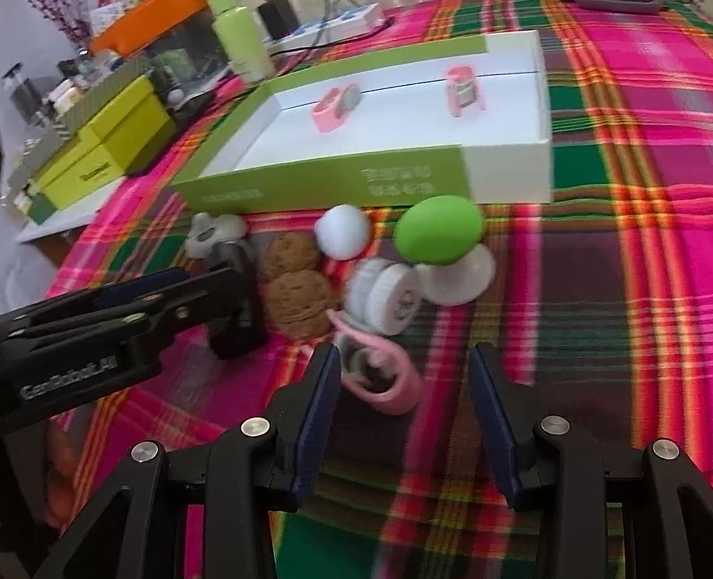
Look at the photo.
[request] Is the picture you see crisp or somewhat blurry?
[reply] Somewhat blurry
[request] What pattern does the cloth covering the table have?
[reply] Multicoloured plaid
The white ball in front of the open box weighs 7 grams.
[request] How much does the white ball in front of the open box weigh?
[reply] 7 grams
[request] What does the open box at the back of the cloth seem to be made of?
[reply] Cardboard
[request] Distance, the surface at (248, 262) to the white ball located at (343, 233)? Reply in plain English.
[reply] The actual distance between the surface at (248, 262) and the white ball located at (343, 233) is close to 2.3 inches.
[request] Distance from camera: which is greater, the pink clip located at (382, 378) or the white ball located at (343, 233)? Reply in plain English.
[reply] Given the pink clip located at (382, 378) and the white ball located at (343, 233), the farther one from the lens is the white ball.
